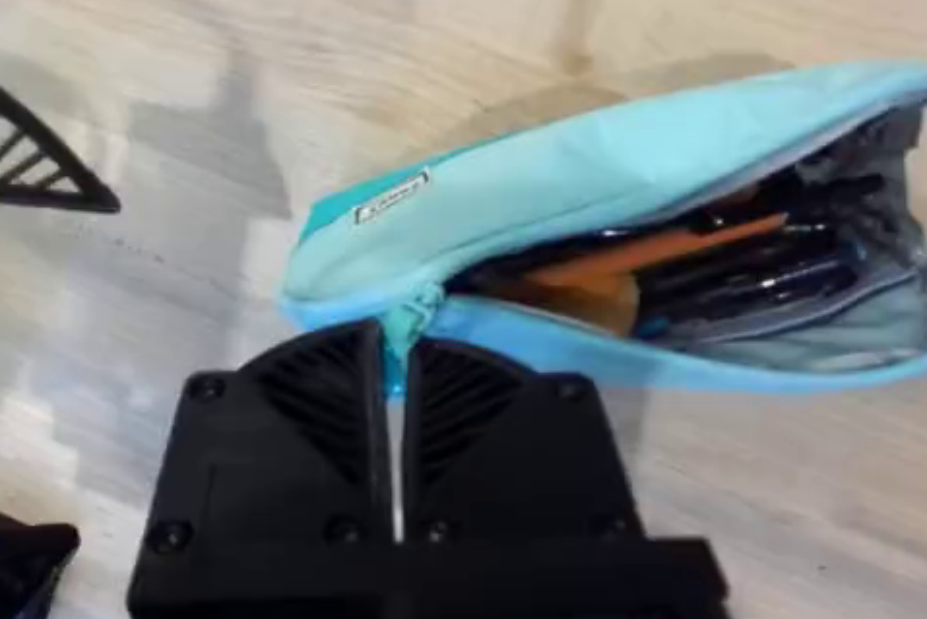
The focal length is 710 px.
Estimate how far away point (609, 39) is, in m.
0.30
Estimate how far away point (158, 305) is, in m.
0.33
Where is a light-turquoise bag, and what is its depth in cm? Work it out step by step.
Position in the image: (615, 167)
Opposite edges: (289, 270), (911, 220)
Span in the image = sqrt((911 - 289)**2 + (270 - 220)**2) = 624 px
Physical span ~ 21.7 cm
Depth = focal length * physical span / span in the image = 710 * 21.7 / 624 = 24.7 cm
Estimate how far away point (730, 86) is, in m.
0.23
